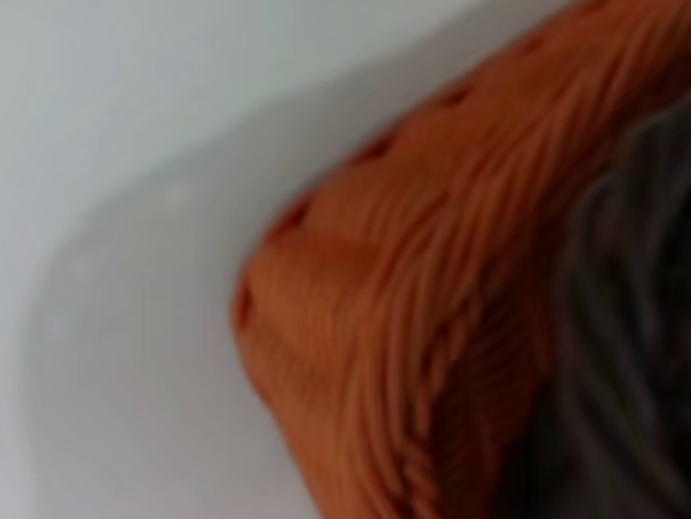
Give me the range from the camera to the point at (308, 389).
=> 23.3 centimeters.
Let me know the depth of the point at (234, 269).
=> 28.7 centimeters.
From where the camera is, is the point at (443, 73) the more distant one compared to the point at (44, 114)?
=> Yes.
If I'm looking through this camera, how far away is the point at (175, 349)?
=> 28.5 centimeters.
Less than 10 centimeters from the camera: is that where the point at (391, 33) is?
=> No.
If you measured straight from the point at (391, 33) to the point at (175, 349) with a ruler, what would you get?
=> 8.3 centimeters.
